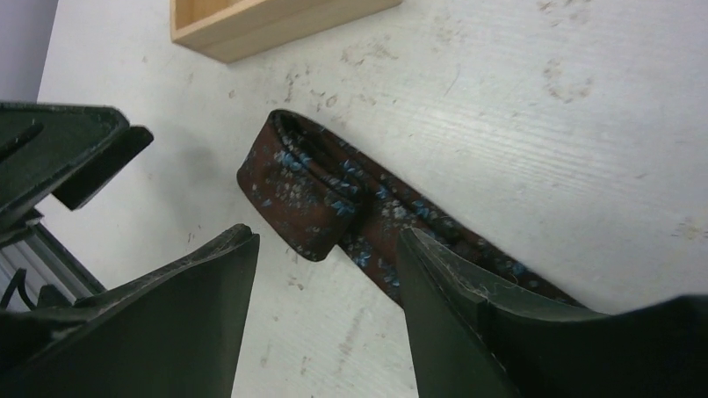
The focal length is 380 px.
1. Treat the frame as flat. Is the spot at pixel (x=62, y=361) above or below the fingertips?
below
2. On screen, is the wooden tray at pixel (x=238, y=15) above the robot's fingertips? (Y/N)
Y
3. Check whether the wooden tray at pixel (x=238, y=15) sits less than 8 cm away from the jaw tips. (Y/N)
N
